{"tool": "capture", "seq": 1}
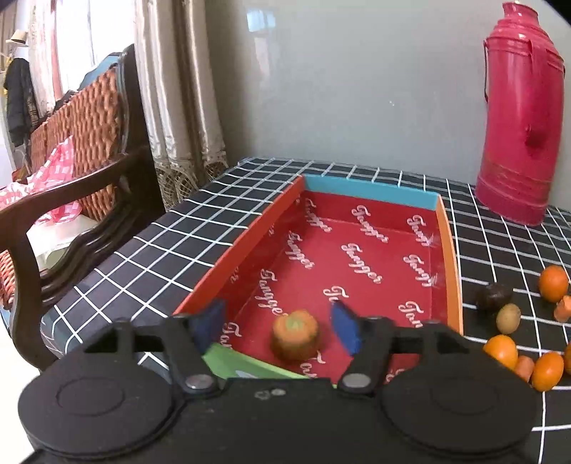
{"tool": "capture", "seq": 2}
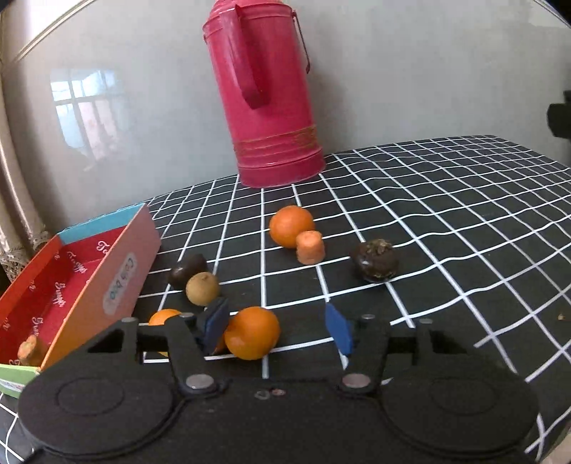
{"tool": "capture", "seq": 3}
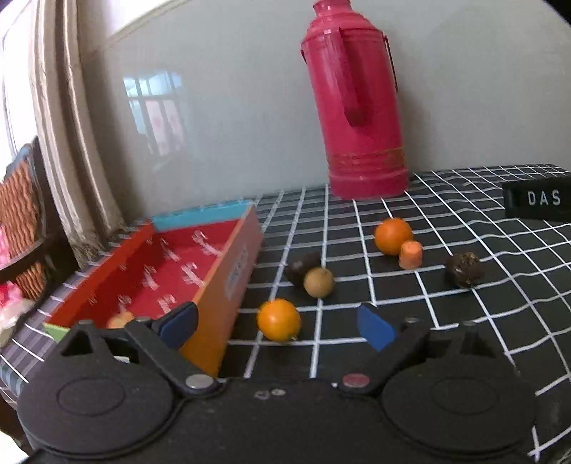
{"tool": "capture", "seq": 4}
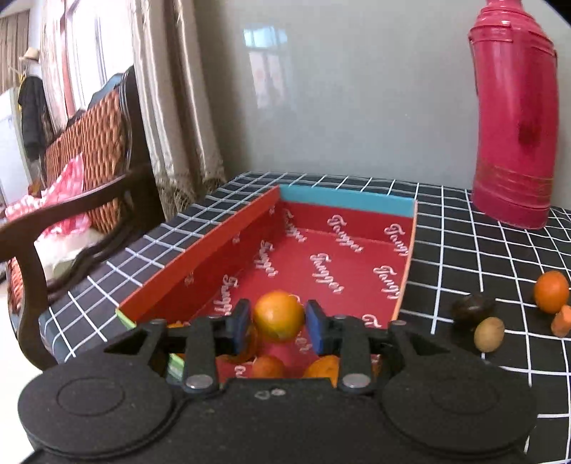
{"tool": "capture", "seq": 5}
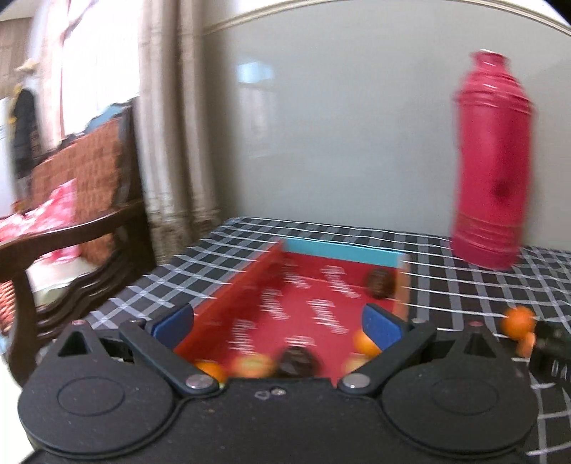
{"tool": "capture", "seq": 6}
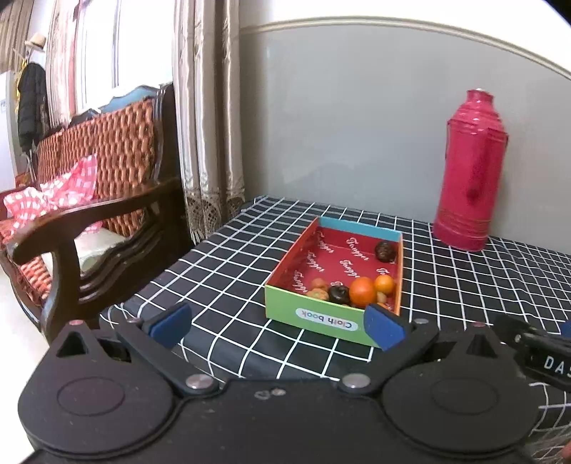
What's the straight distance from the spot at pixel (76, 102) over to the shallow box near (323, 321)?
196.6 centimetres
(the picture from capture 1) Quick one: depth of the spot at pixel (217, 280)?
19.0 centimetres
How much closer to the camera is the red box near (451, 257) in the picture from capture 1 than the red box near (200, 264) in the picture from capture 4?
5.1 centimetres
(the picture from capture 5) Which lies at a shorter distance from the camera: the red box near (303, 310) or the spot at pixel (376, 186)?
the red box near (303, 310)
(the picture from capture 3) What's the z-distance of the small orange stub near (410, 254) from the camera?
22.9 centimetres
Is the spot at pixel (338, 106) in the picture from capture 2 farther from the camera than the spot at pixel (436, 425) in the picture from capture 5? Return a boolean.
true
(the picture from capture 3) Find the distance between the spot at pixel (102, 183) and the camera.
58.2 centimetres
